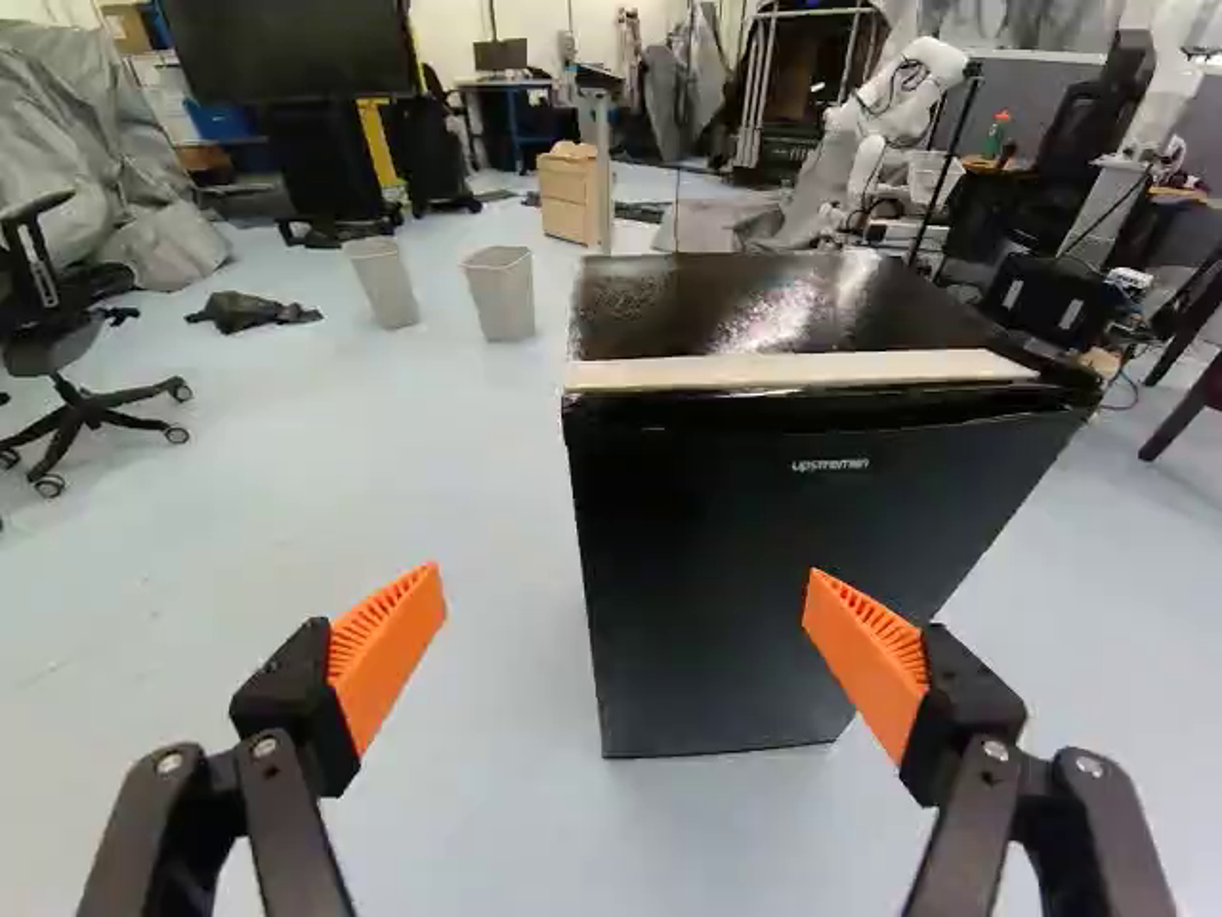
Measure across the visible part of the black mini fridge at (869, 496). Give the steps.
Physical span ≈ 45.9 cm
Edge pixels: (575, 509), (1029, 490)
Apparent span = √((1029 − 575)² + (509 − 490)²) = 454 px
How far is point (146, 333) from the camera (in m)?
2.369
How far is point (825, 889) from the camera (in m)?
0.719
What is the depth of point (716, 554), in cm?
49.4
